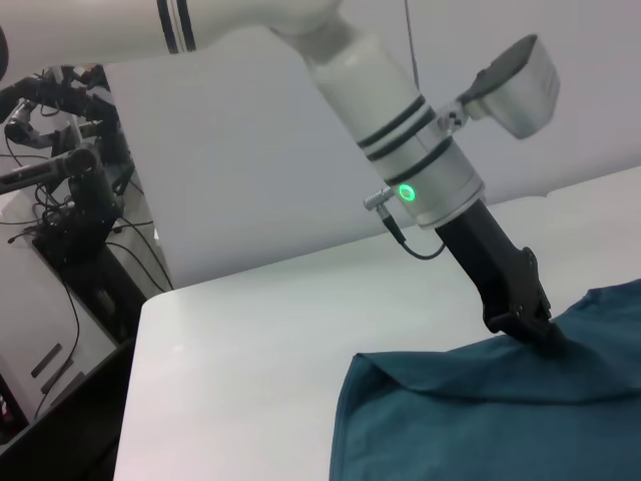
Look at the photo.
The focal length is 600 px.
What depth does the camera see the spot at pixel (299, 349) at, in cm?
Depth: 63.6cm.
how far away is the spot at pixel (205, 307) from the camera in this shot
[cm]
Roughly 77.8cm.
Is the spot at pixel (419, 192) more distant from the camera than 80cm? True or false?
false
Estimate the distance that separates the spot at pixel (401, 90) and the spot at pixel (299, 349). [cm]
Just about 29.7cm.
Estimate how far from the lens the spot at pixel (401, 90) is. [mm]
Around 465mm.
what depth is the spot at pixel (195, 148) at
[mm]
Approximately 811mm.
